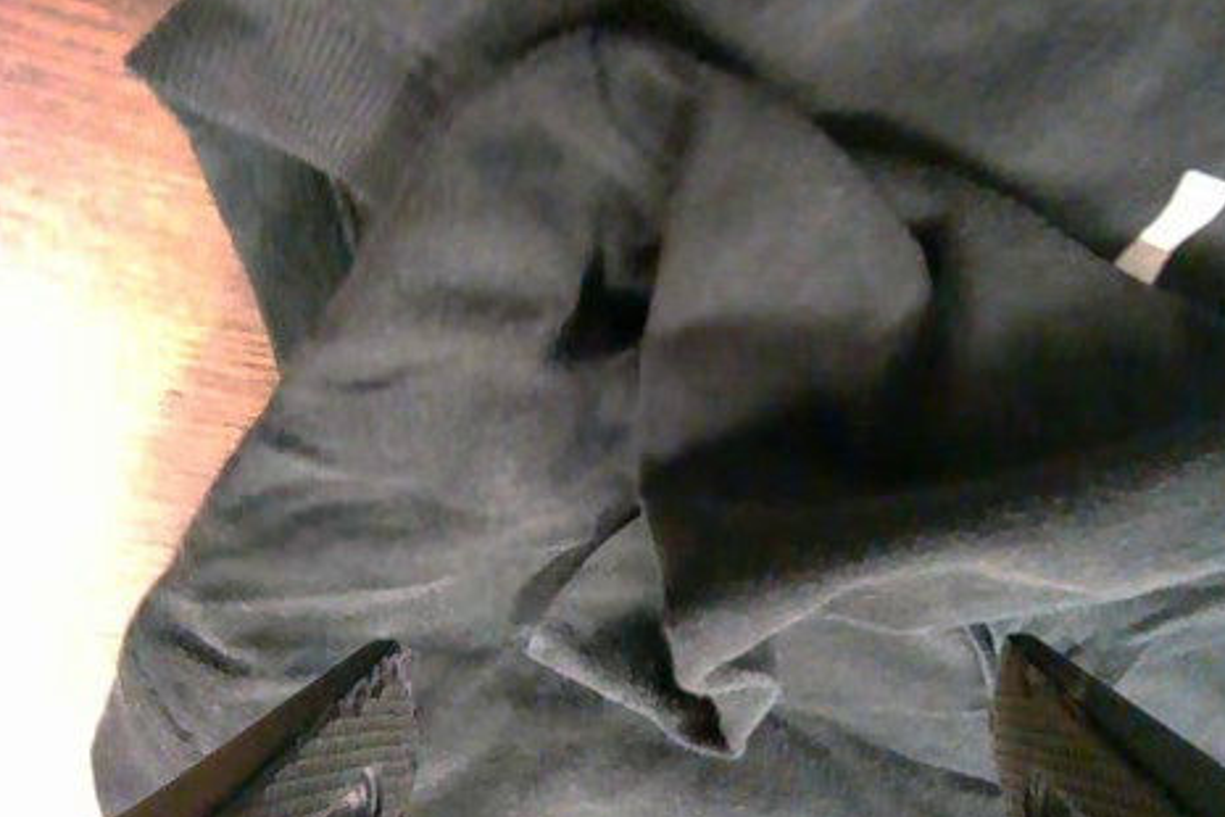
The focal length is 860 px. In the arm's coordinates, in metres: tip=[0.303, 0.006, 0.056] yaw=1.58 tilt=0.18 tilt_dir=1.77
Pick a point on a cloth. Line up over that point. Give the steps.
Cloth: at (615, 488)
Where the gripper would land: (648, 462)
Gap right in the picture: about -0.005 m
Gap up in the picture: about -0.004 m
Picture right, in the arm's axes = (cos(yaw), sin(yaw)) = (cos(1.58), sin(1.58)) = (-0.009, 1.000)
Picture up, in the arm's axes = (-sin(yaw), cos(yaw)) = (-1.000, -0.009)
Move = gap right * picture right + gap up * picture up = -0.005 * (-0.009, 1.000) + (-0.004) * (-1.000, -0.009) = (0.004, -0.005) m
New position = tip + move = (0.303, 0.006) + (0.004, -0.005) = (0.307, 0.001) m
Length of the move = sqrt(0.004^2 + (-0.005)^2) = 0.006 m
Lined up to begin with (within 0.02 m)? 0.006 < 0.02, so yes
